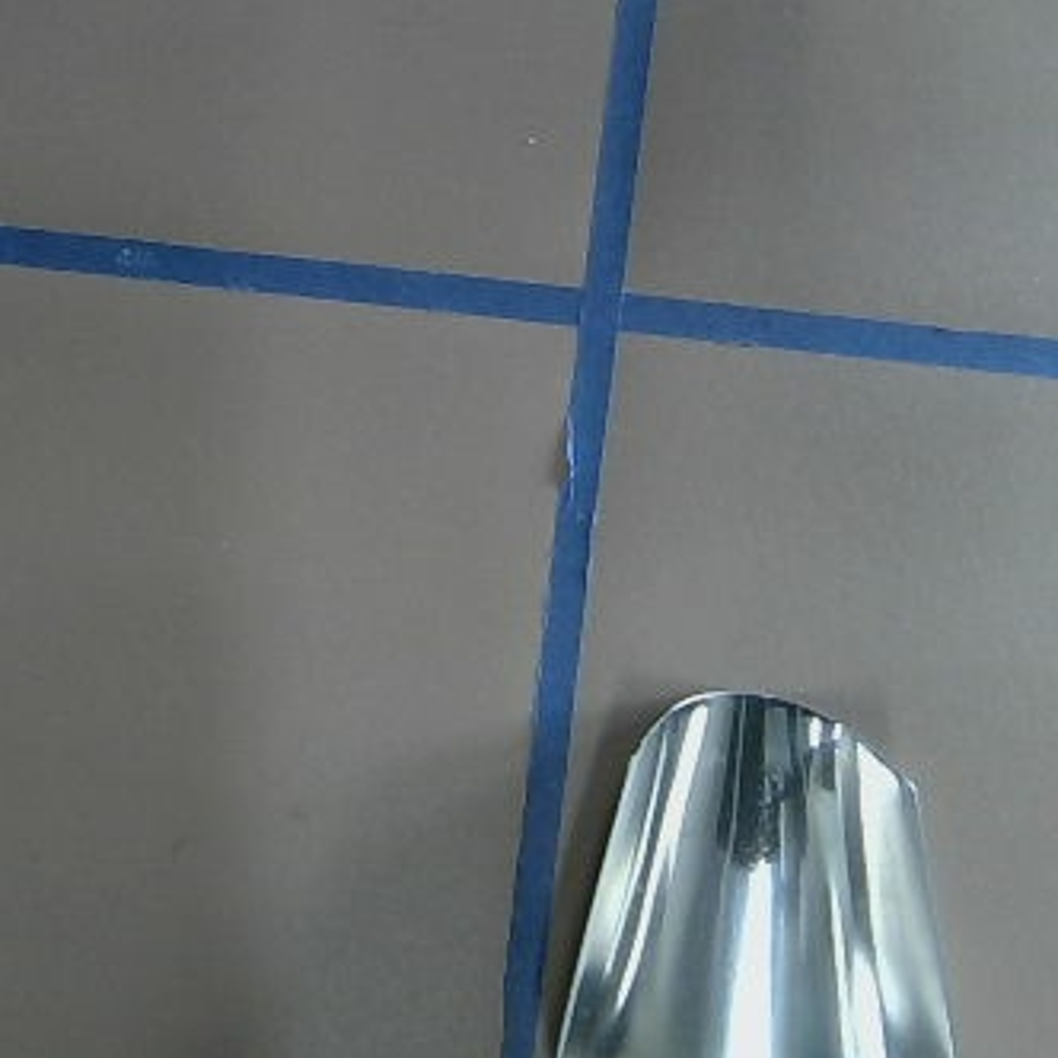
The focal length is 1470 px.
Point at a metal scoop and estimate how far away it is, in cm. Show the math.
Position in the image: (756, 999)
Opposite edges: (591, 919), (932, 919)
Apparent size = 932 - 591 = 341 px
Physical size ≈ 8.4 cm
Distance = focal length * physical size / apparent size = 1470 * 8.4 / 341 = 36.2 cm
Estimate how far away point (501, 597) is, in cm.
38.0
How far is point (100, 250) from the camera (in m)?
0.38
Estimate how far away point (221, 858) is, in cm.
38.2
